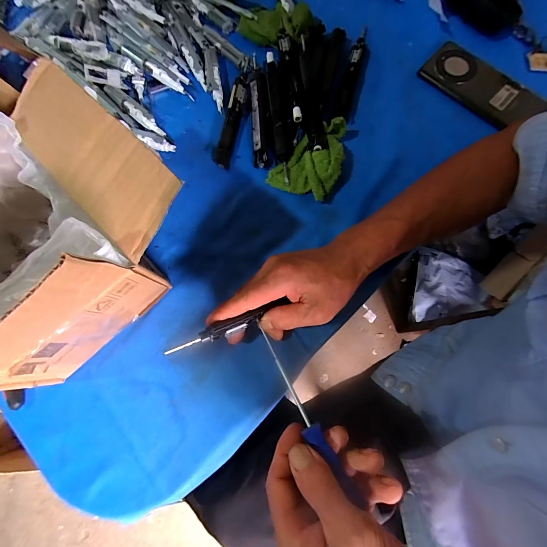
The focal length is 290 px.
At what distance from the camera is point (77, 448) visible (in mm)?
291

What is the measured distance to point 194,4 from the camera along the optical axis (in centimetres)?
42.9

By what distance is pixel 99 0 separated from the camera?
400 mm

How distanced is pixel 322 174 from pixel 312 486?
0.300 m

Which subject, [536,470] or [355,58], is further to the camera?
[355,58]

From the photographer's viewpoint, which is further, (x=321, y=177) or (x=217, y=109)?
(x=217, y=109)

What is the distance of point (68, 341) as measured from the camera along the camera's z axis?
25.4 centimetres

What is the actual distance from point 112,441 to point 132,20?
0.514m

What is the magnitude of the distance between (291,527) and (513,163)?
36.9cm

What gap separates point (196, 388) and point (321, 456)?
147 millimetres

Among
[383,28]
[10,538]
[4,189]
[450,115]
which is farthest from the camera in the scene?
[10,538]

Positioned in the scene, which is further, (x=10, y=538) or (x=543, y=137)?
(x=10, y=538)

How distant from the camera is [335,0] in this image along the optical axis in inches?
16.83

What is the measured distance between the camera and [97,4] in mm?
402

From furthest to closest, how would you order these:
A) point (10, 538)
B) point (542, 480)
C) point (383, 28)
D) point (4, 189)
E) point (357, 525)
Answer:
1. point (10, 538)
2. point (383, 28)
3. point (4, 189)
4. point (542, 480)
5. point (357, 525)

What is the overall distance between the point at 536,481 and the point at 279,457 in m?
0.220

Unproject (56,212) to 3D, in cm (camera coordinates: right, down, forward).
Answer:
(-21.2, -6.0, 28.1)

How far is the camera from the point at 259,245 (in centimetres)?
34.4

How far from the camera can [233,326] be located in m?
0.274

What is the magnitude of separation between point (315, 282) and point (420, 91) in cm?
33.0

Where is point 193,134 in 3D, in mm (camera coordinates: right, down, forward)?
(-108, -188, 389)

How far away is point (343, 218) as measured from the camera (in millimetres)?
349

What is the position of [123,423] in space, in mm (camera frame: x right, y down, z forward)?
(-156, 156, 299)
